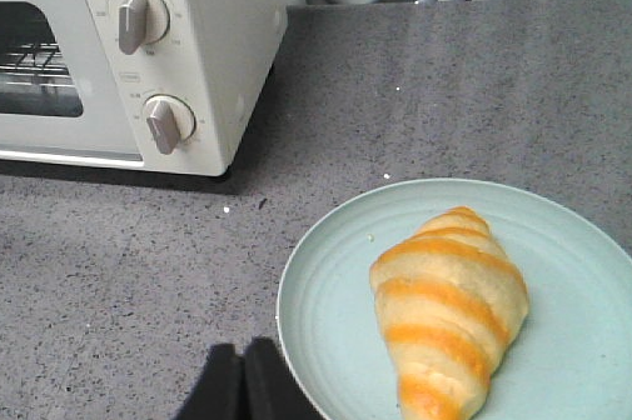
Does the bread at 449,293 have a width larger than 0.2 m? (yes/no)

No

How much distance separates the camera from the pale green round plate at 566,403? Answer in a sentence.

The camera is 0.312 m from the pale green round plate at 566,403.

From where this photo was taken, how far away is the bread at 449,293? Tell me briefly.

Approximately 0.316 m.

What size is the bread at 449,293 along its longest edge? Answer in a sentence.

It comes to about 0.110 m.

